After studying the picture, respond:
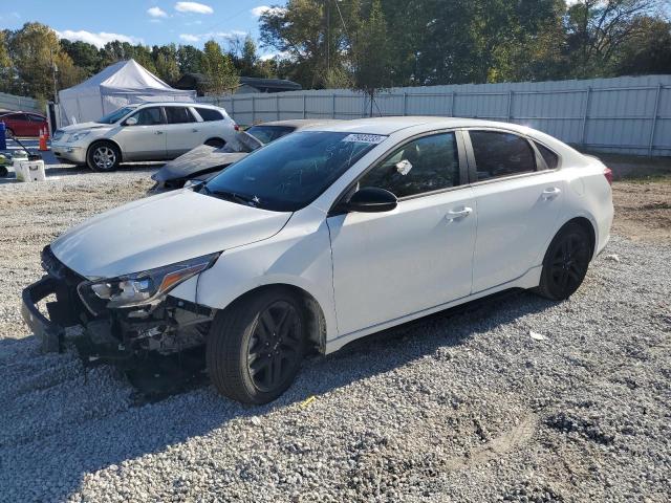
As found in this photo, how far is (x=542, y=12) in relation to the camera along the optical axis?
35.8 m

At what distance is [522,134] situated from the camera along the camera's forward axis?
4887mm

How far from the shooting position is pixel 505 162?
183 inches

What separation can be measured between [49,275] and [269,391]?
158 centimetres

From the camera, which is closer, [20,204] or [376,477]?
[376,477]

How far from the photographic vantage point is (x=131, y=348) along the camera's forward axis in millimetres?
3146

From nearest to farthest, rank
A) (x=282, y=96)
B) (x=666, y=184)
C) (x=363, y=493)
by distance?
1. (x=363, y=493)
2. (x=666, y=184)
3. (x=282, y=96)

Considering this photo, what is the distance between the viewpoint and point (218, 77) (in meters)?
40.3

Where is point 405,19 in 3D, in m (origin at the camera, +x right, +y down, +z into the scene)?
(4.33, -14.42, 36.03)

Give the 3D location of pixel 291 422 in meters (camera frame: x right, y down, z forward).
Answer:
(-0.25, 0.98, 3.33)

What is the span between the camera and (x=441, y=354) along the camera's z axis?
4.18 m

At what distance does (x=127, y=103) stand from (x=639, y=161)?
62.1 ft

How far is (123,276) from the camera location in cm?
310

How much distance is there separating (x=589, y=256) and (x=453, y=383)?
2.27m

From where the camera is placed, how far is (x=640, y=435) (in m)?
3.21

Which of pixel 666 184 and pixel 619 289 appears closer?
pixel 619 289

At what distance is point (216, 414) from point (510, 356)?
210 centimetres

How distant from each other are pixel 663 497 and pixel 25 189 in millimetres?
12628

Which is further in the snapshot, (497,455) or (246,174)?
(246,174)

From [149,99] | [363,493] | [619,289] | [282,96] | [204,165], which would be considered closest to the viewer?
[363,493]

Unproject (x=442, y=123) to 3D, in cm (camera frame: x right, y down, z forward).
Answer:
(82, -97, 440)

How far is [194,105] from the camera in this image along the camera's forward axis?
16.4 meters

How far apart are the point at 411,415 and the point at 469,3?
117 ft
